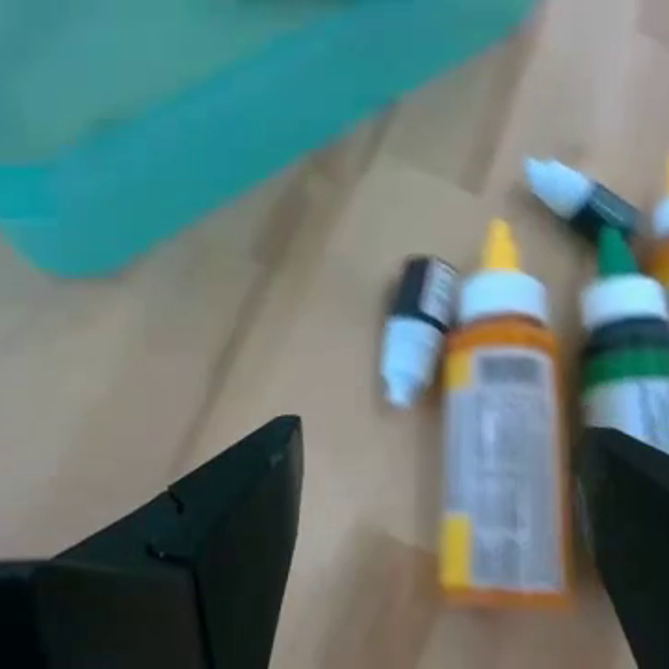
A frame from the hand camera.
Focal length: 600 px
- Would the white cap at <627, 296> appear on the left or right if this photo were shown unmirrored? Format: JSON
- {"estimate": "right"}
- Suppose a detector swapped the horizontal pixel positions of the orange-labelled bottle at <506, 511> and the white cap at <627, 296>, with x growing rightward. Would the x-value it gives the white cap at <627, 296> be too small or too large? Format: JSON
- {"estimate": "too small"}
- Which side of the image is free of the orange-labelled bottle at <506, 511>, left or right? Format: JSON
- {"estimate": "left"}
